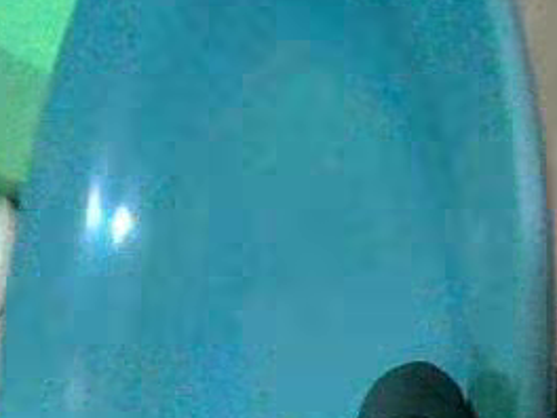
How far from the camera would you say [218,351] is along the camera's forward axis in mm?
176

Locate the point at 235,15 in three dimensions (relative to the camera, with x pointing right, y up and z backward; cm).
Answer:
(-0.8, 3.7, -17.3)

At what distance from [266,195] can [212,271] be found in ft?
0.093

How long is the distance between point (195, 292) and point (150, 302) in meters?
0.024

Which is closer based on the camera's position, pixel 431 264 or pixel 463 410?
pixel 463 410

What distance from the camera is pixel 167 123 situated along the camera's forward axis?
0.674ft

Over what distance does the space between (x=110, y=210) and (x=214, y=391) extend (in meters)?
0.069

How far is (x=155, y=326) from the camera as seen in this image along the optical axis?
0.208 metres

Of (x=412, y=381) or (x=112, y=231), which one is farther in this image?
(x=112, y=231)

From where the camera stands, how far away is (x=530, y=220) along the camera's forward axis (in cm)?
6.6

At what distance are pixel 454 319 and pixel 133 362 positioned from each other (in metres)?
0.126

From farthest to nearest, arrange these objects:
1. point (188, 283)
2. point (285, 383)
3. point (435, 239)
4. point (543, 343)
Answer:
1. point (188, 283)
2. point (285, 383)
3. point (435, 239)
4. point (543, 343)

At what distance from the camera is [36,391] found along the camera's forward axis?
23.0 centimetres

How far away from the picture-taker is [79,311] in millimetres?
230

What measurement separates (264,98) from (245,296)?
3.8cm

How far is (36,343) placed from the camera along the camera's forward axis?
0.763 ft

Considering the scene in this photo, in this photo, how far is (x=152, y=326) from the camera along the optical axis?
0.209 m

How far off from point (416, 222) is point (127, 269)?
0.119 m

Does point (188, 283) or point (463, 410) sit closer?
point (463, 410)

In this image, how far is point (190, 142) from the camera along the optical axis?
197 mm

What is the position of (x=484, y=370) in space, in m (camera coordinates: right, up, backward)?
(0.019, -0.015, -0.078)

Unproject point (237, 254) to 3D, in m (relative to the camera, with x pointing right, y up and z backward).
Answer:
(-0.008, -0.009, -0.174)

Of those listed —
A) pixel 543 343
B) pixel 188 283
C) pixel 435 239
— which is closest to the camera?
pixel 543 343
